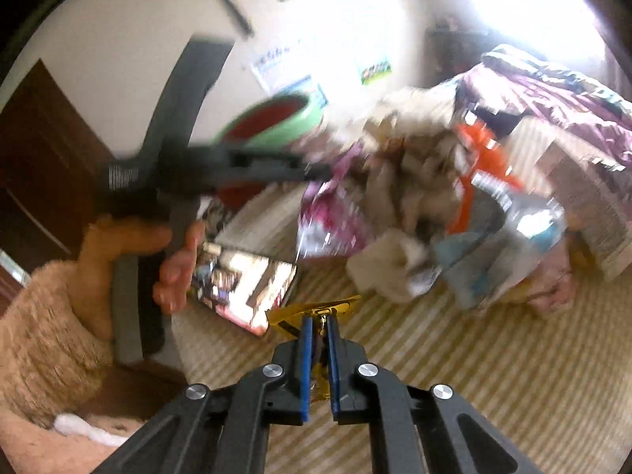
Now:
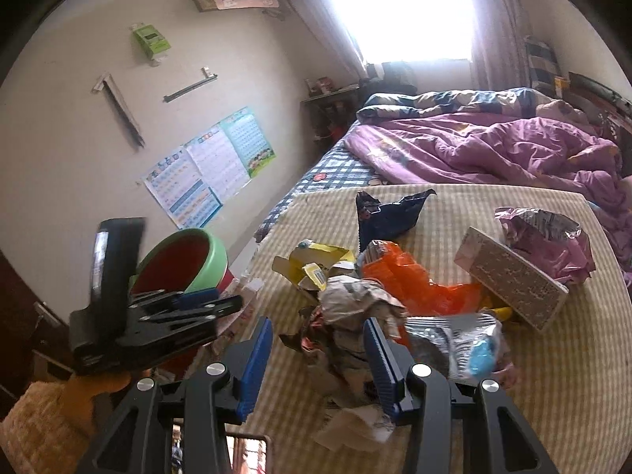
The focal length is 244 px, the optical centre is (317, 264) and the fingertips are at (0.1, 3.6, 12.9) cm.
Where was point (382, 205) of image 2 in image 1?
[479, 107]
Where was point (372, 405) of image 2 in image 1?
[418, 241]
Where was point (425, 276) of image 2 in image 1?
[503, 163]
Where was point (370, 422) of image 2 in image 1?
[411, 261]
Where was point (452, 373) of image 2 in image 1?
[507, 227]
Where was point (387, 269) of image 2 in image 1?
[468, 135]
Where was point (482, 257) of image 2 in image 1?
[561, 169]
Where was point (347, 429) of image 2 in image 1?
[384, 267]
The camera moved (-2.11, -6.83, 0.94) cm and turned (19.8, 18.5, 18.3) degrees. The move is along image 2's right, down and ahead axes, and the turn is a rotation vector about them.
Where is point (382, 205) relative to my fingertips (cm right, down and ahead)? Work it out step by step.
In image 1: (479, 107)
Lens distortion: too large to triangulate
Depth by eye ≈ 27.8 cm
Right of the camera ≈ 7.8 cm
Down from the camera ≈ -7.0 cm
From the fingertips = (right, down, depth) - fingertips = (7.8, -7.0, 27.8) - (0.1, 3.6, 12.9) = (7.7, -10.6, 14.9) cm
Between the fingers? no
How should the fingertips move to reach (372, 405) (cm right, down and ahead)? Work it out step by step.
In image 1: (418, 241)
Lens distortion: too large to triangulate
Depth by eye ≈ 14.0 cm
Right of the camera ≈ 3.7 cm
Down from the camera ≈ 9.4 cm
From the fingertips = (right, down, depth) - fingertips = (3.7, 9.4, 14.0) - (0.1, 3.6, 12.9) = (3.6, 5.8, 1.1) cm
Between the fingers? no
